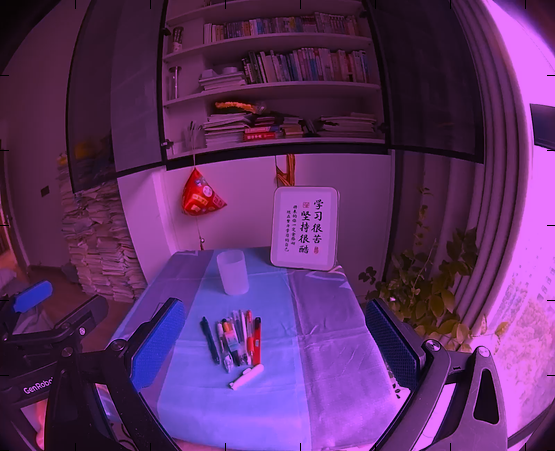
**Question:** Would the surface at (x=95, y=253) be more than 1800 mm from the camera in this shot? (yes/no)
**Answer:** no

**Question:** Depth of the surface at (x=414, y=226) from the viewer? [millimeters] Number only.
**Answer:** 808

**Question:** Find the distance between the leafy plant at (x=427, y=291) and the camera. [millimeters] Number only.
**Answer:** 556

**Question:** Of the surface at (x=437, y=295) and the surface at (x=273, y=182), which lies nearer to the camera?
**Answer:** surface at (x=437, y=295)

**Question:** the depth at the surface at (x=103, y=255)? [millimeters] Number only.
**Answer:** 1103

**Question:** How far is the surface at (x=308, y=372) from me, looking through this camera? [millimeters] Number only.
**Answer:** 312

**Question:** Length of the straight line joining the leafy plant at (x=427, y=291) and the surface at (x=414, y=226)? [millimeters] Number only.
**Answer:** 360

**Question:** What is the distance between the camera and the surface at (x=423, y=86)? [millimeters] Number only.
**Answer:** 501

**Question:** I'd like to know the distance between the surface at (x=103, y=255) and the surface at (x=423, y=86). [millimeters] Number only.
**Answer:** 1952

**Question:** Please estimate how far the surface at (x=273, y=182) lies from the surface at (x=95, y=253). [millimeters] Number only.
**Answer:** 1312

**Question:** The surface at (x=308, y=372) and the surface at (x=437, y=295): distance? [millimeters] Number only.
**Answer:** 516

